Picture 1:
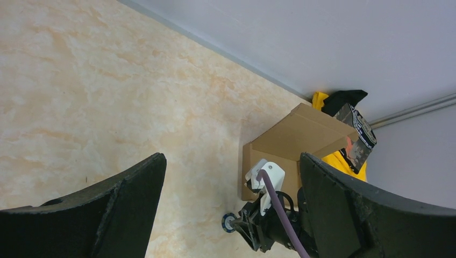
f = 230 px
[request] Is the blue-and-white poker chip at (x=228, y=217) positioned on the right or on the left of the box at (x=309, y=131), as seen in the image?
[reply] left
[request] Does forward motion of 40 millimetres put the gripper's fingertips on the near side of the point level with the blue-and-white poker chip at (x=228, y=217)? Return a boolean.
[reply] true
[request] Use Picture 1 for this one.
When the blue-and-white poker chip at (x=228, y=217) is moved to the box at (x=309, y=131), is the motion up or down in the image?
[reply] up
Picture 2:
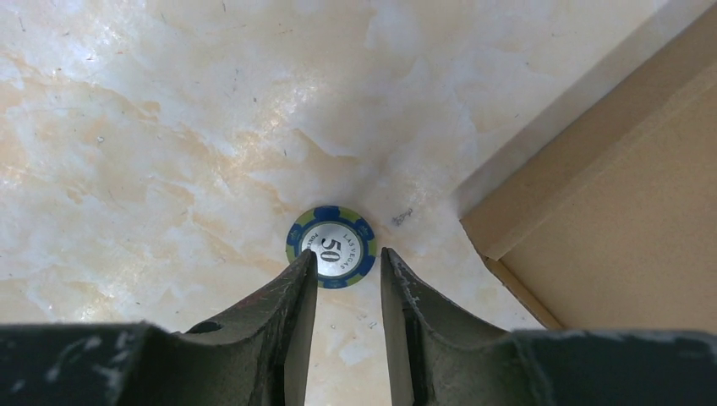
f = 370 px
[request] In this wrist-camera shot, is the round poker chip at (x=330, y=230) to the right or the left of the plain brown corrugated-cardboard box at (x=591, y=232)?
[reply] left
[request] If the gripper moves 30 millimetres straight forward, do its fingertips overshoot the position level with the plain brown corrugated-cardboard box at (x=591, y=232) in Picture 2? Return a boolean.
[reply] true
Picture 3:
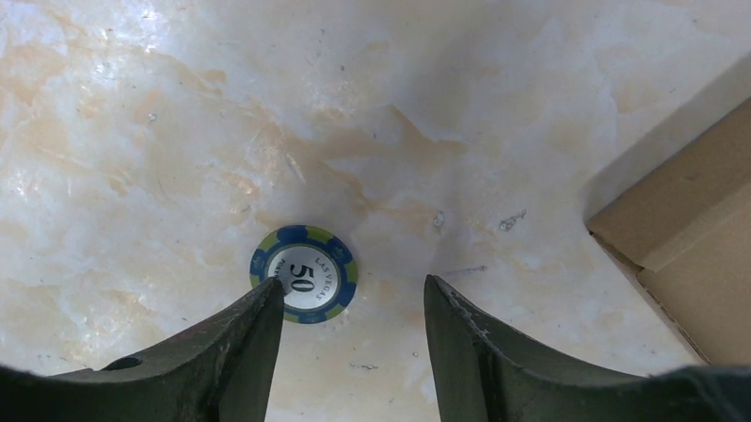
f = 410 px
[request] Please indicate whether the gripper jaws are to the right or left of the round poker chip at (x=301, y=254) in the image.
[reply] right
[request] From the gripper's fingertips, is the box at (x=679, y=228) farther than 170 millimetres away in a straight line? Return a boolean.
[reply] false
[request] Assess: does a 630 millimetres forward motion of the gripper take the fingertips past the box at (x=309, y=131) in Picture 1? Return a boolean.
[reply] true
